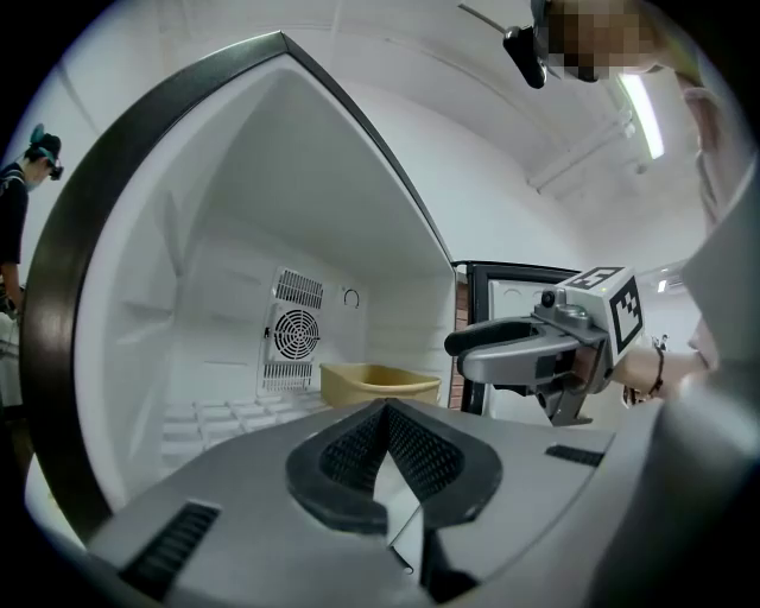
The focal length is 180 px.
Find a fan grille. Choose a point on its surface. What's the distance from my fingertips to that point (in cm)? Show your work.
Where the fingertips would meet: at (394, 387), depth: about 11.0 cm
Fan grille: at (295, 334), depth: about 26.7 cm
Ahead = object depth - fingertip depth = 26.7 - 11.0 = 15.7 cm
Right of the fingertips: about -14.6 cm
Down from the fingertips: about -0.6 cm
Distance = sqrt(ahead^2 + right^2 + down^2) = sqrt(15.7^2 + (-14.6)^2 + (-0.6)^2) = 21.4 cm
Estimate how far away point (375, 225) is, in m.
0.211
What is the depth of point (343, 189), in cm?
15.5
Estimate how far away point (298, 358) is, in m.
0.274
